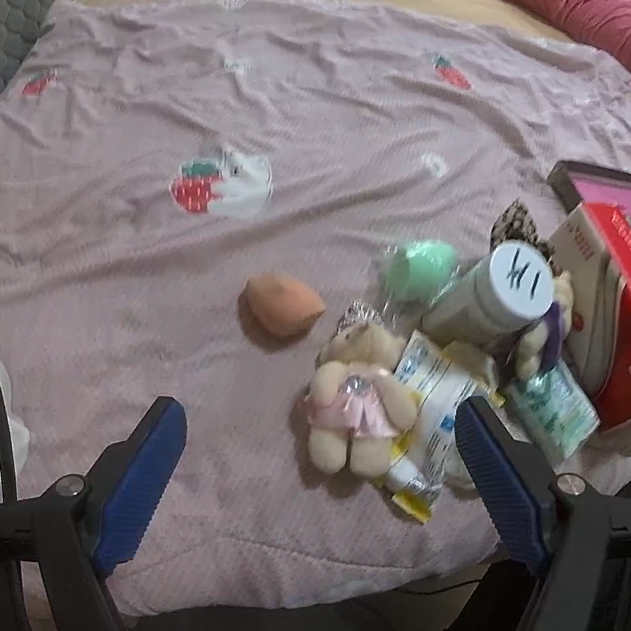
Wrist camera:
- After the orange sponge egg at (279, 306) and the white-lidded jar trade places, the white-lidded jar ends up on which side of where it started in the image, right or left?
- left
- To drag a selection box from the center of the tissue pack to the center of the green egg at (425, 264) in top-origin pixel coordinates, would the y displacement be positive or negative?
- negative
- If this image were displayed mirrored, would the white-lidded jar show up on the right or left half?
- left
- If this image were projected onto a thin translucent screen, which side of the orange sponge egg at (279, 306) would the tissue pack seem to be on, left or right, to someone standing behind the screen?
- left
